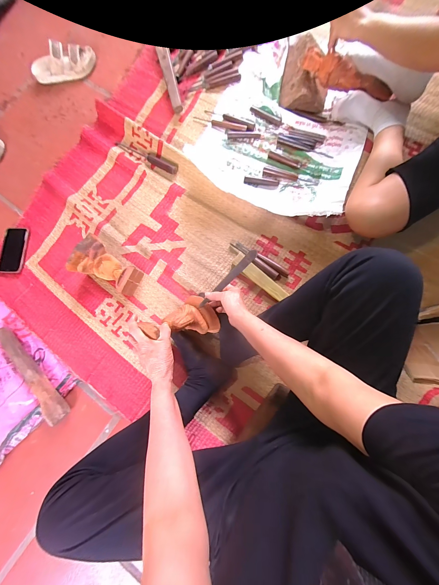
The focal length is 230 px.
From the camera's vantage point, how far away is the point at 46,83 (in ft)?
2.668

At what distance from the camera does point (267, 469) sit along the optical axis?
1.113 feet

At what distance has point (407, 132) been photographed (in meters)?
0.668

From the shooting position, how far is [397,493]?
0.180 meters

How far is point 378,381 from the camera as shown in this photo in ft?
1.153

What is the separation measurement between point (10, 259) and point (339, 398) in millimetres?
937

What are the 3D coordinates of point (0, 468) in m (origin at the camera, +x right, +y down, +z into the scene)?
(-0.589, 0.473, 0.630)

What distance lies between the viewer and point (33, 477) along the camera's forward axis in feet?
2.058

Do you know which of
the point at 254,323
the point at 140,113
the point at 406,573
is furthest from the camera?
the point at 140,113

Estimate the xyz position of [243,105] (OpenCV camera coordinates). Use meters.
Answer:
(0.075, -0.586, 0.733)

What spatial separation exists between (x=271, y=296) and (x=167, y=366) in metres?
0.346

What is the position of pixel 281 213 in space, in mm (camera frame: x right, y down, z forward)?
(171, -218, 644)

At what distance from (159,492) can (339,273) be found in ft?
1.356

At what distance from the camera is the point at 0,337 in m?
0.680

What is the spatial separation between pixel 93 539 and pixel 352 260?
603 mm

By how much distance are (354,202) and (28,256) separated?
933 mm

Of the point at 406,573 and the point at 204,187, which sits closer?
the point at 406,573

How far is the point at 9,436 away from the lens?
2.056 feet

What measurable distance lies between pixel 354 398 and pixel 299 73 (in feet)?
2.837

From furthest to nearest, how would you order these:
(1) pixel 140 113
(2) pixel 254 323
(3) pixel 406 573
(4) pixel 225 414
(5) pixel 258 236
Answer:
(1) pixel 140 113 → (5) pixel 258 236 → (4) pixel 225 414 → (2) pixel 254 323 → (3) pixel 406 573

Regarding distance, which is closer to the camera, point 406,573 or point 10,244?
point 406,573

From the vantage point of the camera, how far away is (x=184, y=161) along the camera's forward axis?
72.3cm

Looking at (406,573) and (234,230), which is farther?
(234,230)
